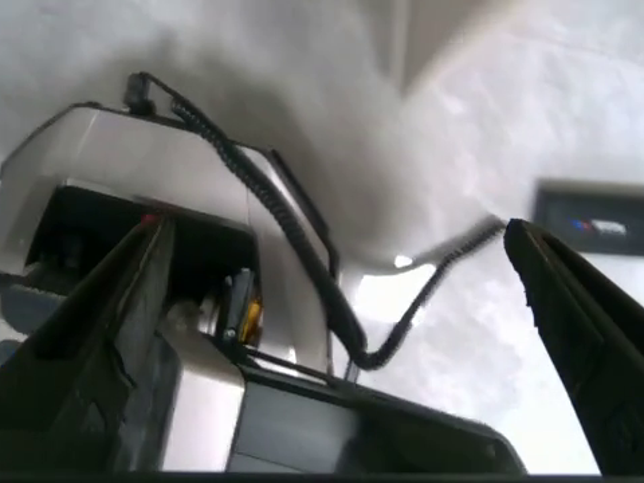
**dist the black adapter at [607, 219] to the point at [525, 191]? Round it.**
0.13 meters

**Could you tell me how far apart the point at [121, 156] and the point at [574, 62] really are? Round it.**
0.68 meters

**Does the black adapter at [607, 219] lie beyond 0.3 meters of the camera? Answer yes or no.**
Yes

**Can you tell how far the point at [121, 156] is from the camera? Round it.**
0.51 meters

**depth check: the point at [81, 183] vs the point at [436, 324], which is farther**
The point at [436, 324]

**From the viewpoint of this shot, is the point at [503, 144] under 1.4 meters away? Answer yes or no.**
Yes

